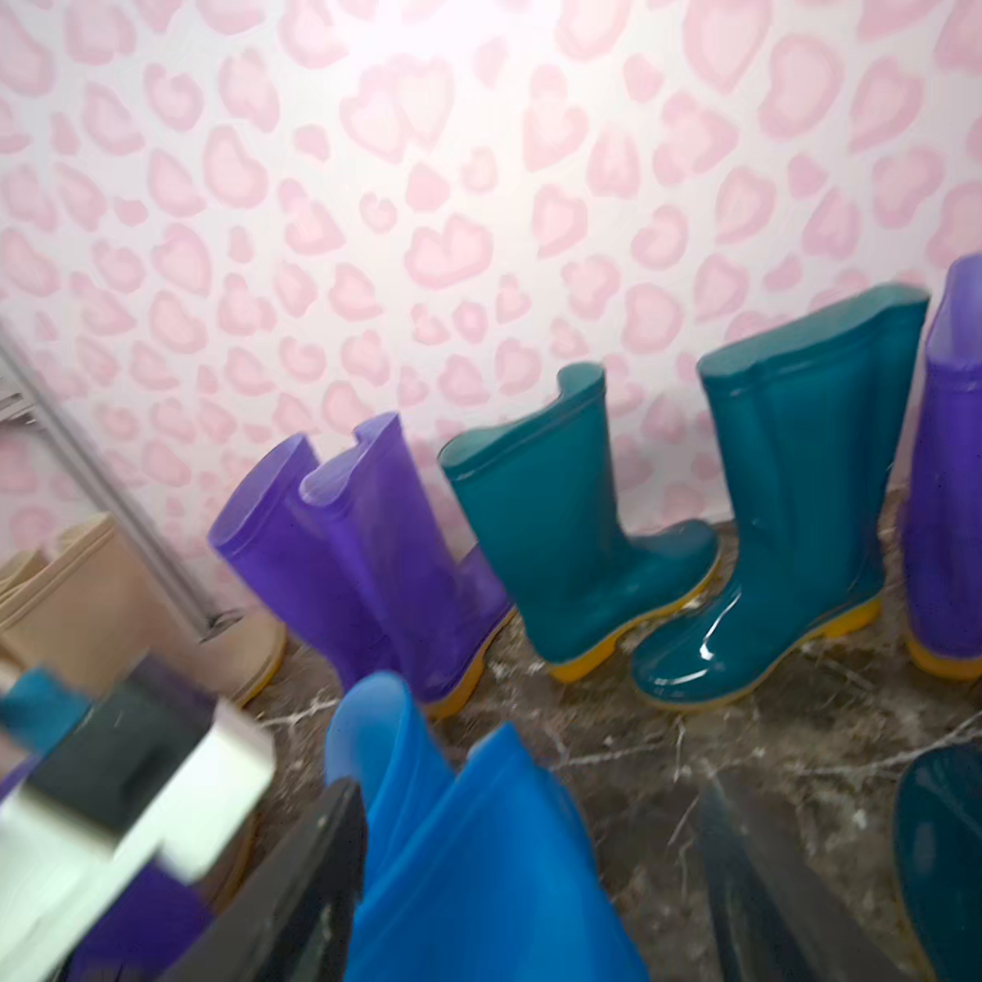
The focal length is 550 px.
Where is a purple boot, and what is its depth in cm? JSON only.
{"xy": [328, 533], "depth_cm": 43.9}
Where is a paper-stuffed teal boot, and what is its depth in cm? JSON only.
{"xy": [808, 386], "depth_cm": 37.1}
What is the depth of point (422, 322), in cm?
64.1
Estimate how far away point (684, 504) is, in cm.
71.8
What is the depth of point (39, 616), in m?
0.489
